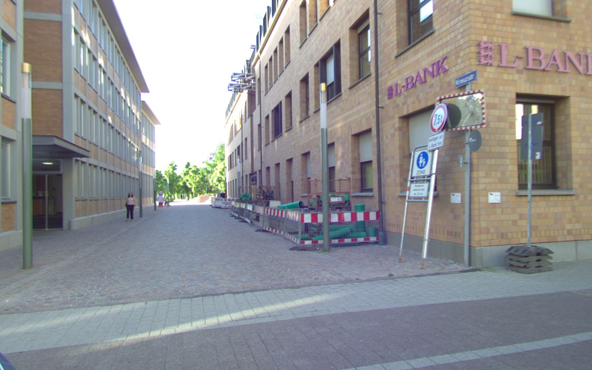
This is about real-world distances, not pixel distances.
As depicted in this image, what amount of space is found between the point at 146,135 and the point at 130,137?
16.8m

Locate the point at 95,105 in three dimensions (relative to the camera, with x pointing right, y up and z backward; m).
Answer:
(-12.23, 4.73, -21.11)

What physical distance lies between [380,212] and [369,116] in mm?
3082

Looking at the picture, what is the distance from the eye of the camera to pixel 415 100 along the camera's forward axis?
30.1ft

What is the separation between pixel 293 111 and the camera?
19.6 metres

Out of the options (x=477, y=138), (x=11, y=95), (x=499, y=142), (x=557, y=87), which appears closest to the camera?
(x=477, y=138)

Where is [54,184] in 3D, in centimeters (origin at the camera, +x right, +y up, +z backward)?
(-1585, 4, -2261)

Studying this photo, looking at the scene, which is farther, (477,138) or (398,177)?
(398,177)

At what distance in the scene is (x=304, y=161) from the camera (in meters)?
18.5

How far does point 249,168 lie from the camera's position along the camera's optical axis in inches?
1361

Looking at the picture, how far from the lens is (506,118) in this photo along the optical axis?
7.50 meters

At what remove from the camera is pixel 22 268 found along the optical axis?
757 cm

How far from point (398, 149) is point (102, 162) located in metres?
20.0

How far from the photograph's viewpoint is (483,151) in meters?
7.38

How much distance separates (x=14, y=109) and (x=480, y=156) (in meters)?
13.6

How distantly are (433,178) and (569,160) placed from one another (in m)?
3.33

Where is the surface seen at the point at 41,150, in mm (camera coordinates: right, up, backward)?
(-10300, 1356, -13902)

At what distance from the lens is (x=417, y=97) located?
911 centimetres

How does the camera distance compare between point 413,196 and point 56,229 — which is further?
point 56,229

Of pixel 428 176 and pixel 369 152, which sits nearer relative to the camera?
pixel 428 176

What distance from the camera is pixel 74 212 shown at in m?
16.8

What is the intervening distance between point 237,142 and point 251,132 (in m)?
9.85

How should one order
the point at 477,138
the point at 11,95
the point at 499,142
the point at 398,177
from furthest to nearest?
the point at 11,95 > the point at 398,177 > the point at 499,142 > the point at 477,138
